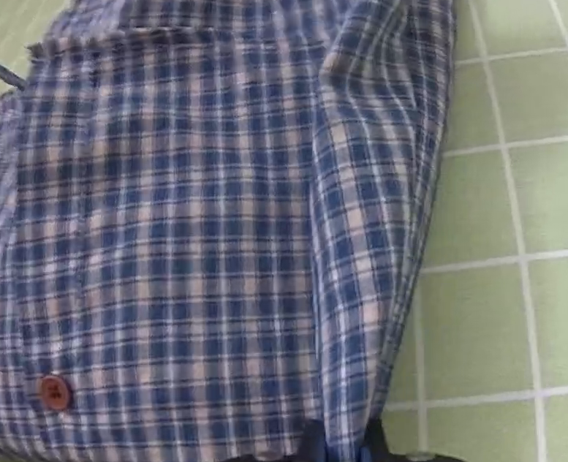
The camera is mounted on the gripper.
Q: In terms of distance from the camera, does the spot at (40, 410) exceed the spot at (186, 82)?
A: No
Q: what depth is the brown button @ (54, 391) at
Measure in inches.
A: I'd estimate 6.8 inches.
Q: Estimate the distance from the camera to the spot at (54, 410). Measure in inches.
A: Looks like 6.7 inches.
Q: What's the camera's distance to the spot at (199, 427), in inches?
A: Maybe 5.8 inches.
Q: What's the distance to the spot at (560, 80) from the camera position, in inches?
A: Estimated at 7.2 inches.
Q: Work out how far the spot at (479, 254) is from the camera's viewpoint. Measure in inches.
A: Depth: 6.6 inches.
